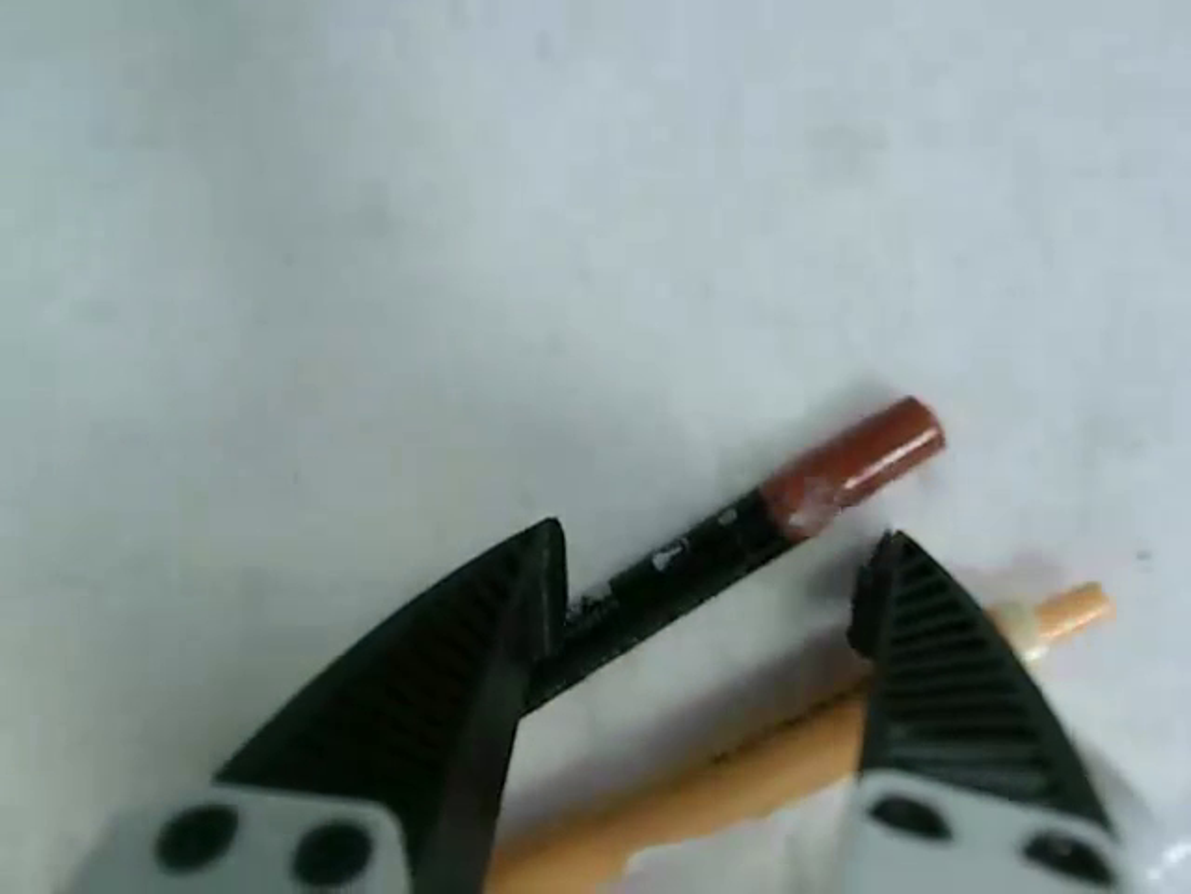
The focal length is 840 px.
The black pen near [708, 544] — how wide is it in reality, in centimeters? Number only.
1.1
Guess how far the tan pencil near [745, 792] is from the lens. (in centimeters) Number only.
13.7
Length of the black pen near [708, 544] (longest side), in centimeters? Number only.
7.6
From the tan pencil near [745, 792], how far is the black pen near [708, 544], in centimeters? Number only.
4.0
